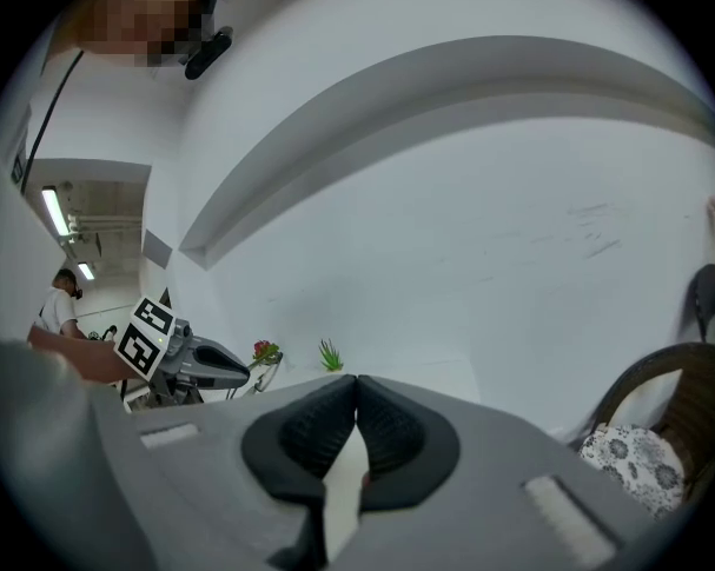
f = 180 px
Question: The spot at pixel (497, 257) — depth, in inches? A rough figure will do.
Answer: That's 14 inches.

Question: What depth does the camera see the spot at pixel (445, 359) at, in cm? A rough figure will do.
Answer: About 43 centimetres.

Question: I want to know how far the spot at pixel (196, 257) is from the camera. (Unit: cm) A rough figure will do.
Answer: Roughly 86 centimetres.

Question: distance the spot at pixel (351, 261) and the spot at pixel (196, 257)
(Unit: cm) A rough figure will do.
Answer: It comes to 104 centimetres.

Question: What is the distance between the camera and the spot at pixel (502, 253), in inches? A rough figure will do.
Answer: That's 14 inches.

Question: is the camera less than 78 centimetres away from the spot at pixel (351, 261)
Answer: Yes

